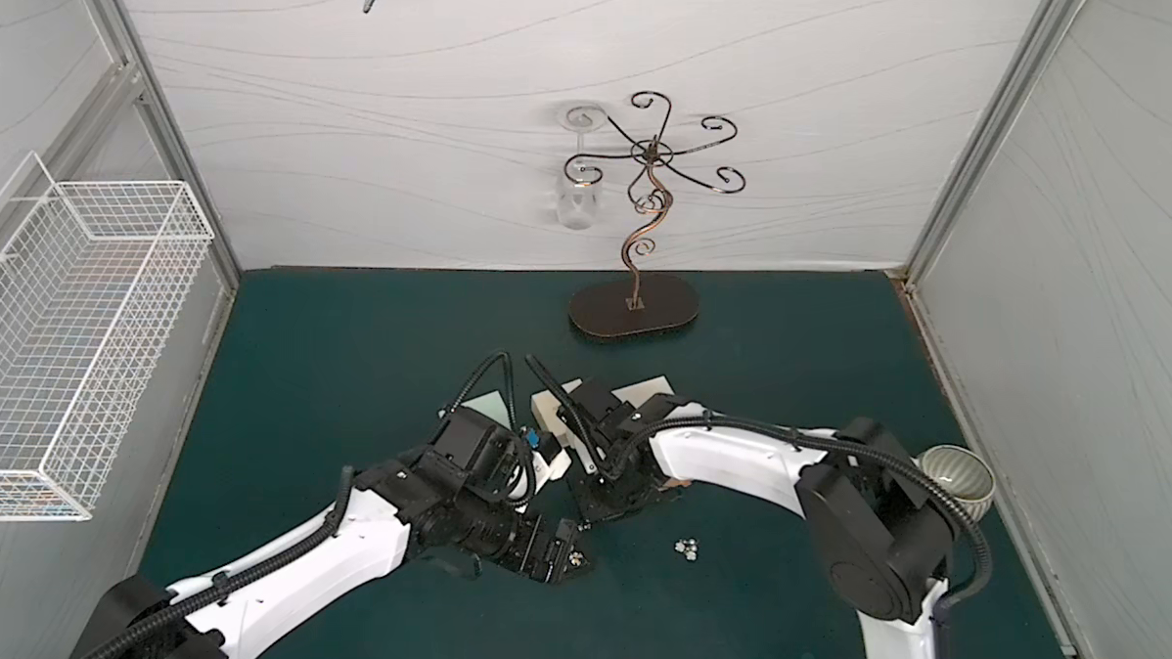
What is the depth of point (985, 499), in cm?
88.7
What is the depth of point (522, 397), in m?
1.039
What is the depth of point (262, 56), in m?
0.968
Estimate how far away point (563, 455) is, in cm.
78.3
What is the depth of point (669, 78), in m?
0.980
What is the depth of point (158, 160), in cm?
105.0
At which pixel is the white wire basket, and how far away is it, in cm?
(97, 304), 76.0 cm
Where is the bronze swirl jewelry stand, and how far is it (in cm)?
(654, 180), 98.8 cm
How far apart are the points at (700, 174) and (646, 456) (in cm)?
41.3
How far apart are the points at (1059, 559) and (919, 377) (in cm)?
30.5
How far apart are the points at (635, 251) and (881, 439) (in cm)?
58.8
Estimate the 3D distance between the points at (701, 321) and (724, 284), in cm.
9.6
